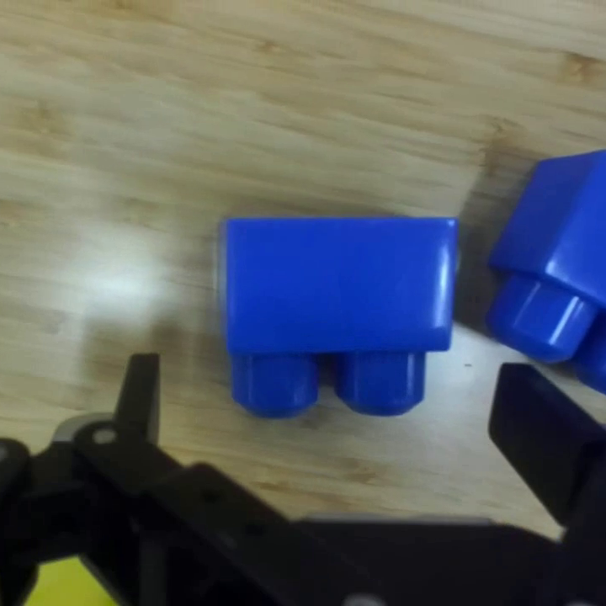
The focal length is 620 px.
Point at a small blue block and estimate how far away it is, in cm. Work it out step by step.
Location: (339, 289)
Opposite edges: (223, 318), (451, 316)
Size in pixels = sqrt((451 - 223)^2 + (318 - 316)^2) = 228 px
True size: about 6.0 cm
Depth = focal length * true size / size in pixels = 620 * 6.0 / 228 = 16.3 cm
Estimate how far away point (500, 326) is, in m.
0.181
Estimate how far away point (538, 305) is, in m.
0.176
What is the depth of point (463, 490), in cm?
21.6
